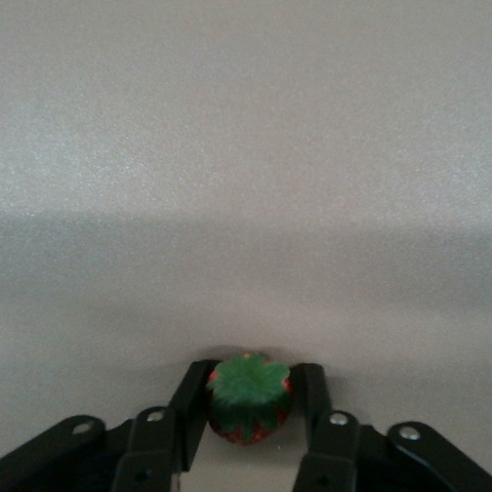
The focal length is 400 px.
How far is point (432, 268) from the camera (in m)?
0.147
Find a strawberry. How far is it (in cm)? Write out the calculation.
Pixel: (247, 401)
Edges: (246, 353), (253, 440)
Apparent size = √((253 − 246)² + (440 − 353)²) = 87 px
Physical size ≈ 3.0 cm
Depth = focal length × physical size ÷ apparent size = 400 × 3.0 ÷ 87 = 13.8 cm
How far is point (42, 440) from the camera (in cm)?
10.4
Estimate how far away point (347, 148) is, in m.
0.145
